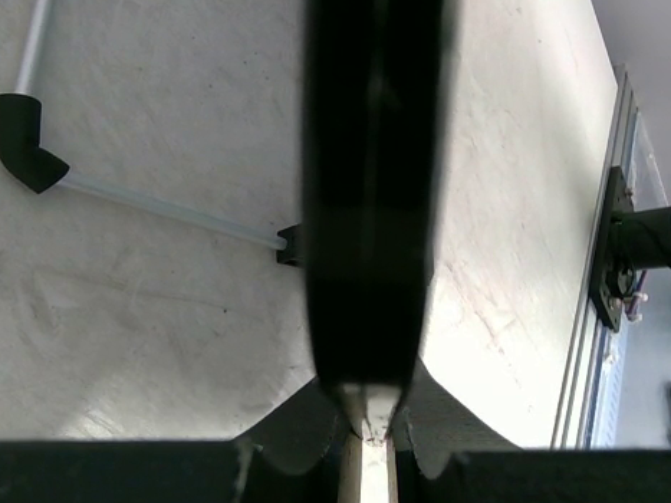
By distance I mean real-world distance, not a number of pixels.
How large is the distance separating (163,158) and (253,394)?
0.087 meters

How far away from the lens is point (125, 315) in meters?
0.173

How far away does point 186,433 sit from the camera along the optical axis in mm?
183

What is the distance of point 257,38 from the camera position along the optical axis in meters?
0.228

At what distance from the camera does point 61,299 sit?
0.160 m

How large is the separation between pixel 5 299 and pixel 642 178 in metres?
0.791

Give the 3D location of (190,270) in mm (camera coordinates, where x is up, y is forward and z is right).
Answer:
(-7, 192, -48)

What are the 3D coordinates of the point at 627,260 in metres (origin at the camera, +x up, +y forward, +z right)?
(-0.009, 0.553, 0.298)

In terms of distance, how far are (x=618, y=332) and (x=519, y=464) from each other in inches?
23.98

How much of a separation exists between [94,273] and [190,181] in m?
0.046

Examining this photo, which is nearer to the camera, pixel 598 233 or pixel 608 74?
pixel 598 233

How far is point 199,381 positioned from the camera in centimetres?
18.9

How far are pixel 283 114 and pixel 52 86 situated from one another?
0.090 m

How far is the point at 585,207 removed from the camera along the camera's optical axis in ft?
1.736

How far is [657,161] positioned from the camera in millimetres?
823

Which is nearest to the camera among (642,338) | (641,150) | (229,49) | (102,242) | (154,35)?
(102,242)

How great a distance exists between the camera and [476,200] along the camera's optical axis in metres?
0.355

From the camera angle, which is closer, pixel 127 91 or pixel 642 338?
pixel 127 91

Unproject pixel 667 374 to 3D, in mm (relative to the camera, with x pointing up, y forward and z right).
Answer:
(-167, 726, 454)

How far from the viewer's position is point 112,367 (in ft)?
0.552

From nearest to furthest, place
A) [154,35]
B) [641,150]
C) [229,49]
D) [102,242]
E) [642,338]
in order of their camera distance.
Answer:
1. [102,242]
2. [154,35]
3. [229,49]
4. [642,338]
5. [641,150]

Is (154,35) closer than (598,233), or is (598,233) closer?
(154,35)
